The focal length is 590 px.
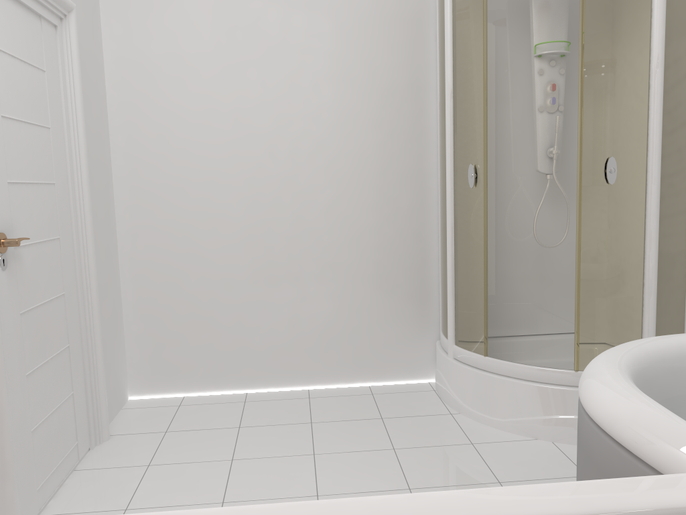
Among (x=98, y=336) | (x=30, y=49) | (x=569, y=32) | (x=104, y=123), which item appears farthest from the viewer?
(x=569, y=32)

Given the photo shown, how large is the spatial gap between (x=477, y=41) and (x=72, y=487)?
95.8 inches

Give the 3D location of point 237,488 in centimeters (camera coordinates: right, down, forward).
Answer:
(-39, 85, 219)

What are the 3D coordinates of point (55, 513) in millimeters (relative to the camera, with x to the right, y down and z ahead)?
(-990, 884, 2049)

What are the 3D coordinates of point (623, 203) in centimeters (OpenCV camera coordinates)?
(111, -21, 235)

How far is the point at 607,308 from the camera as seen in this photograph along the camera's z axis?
240 cm

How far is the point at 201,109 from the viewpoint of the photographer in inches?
120

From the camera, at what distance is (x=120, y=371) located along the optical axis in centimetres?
305

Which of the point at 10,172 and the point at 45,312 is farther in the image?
the point at 45,312

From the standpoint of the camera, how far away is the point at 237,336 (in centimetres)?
319

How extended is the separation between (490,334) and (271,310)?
1211mm

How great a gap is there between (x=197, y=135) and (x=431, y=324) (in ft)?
5.25

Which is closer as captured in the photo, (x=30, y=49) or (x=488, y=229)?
(x=30, y=49)

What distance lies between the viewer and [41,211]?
7.09 ft

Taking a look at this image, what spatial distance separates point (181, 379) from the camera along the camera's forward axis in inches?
125

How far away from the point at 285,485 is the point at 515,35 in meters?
2.46

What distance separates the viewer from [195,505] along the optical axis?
2079mm

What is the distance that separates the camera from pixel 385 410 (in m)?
2.90

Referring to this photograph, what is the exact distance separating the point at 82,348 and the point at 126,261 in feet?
2.28

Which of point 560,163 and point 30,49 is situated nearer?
point 30,49

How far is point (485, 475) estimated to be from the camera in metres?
2.23

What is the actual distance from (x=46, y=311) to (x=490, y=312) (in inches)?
86.2

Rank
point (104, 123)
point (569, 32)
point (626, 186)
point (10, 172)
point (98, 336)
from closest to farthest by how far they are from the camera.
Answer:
point (10, 172) < point (626, 186) < point (98, 336) < point (104, 123) < point (569, 32)
